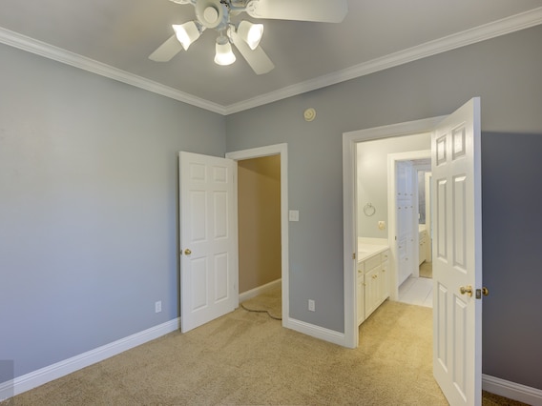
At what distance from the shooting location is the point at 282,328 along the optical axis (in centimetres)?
305

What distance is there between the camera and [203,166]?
318 centimetres

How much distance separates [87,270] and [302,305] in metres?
2.16

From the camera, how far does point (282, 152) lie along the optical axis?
3070 mm

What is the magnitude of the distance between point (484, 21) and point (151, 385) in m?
3.71

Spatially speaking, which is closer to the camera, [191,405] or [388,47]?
[191,405]

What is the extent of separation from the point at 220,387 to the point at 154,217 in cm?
175

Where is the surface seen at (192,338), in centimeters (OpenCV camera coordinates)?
(-84, 145, 280)

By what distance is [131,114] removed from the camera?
2.67m

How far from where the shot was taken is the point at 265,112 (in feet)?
10.6

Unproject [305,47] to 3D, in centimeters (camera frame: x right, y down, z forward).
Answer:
(29, -129, 218)

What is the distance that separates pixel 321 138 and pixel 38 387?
3.26m

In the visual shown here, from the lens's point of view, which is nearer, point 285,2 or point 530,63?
point 285,2

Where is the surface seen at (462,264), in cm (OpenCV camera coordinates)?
(118, 38, 165)

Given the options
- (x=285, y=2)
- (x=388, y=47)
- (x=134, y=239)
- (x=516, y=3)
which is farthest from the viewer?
(x=134, y=239)

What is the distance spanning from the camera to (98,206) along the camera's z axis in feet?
7.93

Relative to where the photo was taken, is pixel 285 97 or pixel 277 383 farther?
pixel 285 97

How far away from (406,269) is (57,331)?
4.89 metres

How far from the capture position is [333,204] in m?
2.72

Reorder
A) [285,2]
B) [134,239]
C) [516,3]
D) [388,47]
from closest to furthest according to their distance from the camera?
[285,2], [516,3], [388,47], [134,239]

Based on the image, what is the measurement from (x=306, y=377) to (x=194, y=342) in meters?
1.22

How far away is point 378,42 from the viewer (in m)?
2.15

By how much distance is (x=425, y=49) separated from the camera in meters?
2.21
